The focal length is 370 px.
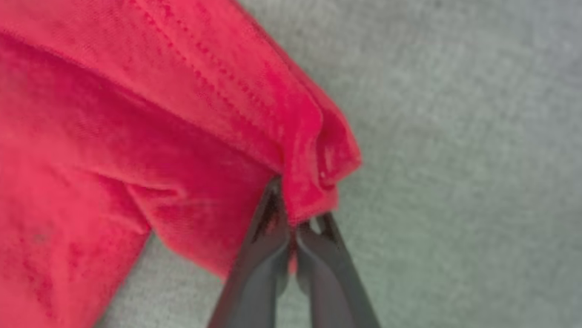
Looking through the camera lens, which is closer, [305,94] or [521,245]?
[305,94]

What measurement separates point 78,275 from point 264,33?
0.087 meters

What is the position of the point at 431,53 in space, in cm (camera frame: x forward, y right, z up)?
(9.3, 3.6, 2.8)

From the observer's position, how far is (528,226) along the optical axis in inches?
4.23

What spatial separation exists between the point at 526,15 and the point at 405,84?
36 millimetres

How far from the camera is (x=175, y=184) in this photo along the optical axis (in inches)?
3.76

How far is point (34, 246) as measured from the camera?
103 mm

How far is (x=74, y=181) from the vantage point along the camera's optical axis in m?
0.097

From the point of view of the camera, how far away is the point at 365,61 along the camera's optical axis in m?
0.092

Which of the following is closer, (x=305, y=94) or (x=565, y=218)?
(x=305, y=94)

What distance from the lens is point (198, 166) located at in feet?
0.314

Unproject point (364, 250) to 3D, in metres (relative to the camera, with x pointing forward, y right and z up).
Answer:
(0.106, 0.022, -0.025)

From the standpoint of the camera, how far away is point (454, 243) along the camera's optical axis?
10.7 cm

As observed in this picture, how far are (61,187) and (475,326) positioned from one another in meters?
0.133

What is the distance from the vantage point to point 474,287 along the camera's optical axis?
112 mm

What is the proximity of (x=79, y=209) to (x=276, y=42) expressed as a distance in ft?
0.231

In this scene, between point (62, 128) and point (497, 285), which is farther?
point (497, 285)

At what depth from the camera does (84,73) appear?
0.300 ft

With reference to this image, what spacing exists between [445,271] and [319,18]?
82mm

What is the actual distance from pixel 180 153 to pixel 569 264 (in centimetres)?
12.4

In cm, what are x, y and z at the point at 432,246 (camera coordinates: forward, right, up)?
(10.7, 4.2, -2.4)
